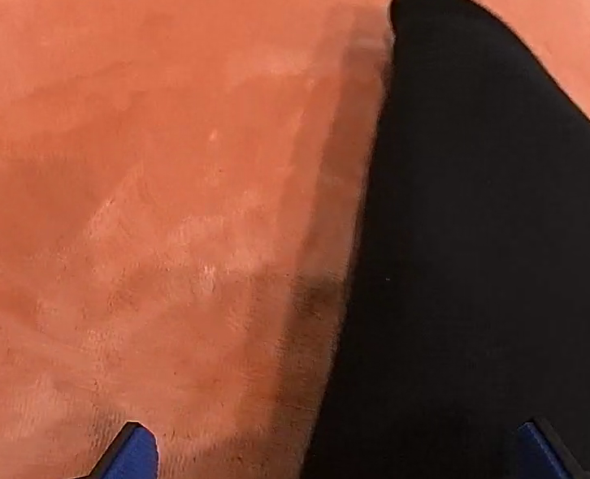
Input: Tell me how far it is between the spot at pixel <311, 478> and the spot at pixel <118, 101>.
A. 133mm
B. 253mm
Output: A
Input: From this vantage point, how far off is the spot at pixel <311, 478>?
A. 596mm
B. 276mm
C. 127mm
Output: C
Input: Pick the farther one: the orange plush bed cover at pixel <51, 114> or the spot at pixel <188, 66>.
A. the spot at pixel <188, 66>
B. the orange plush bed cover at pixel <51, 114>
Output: A
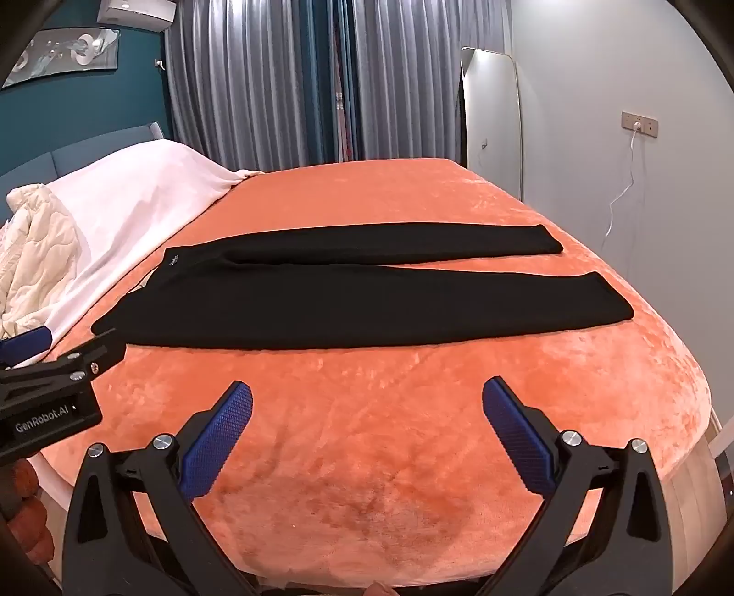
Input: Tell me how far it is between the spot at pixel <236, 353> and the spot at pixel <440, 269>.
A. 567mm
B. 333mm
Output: B
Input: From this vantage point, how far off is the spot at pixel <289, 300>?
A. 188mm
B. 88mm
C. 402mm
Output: C
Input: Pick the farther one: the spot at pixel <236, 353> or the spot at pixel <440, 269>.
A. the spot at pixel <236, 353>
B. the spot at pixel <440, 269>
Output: B
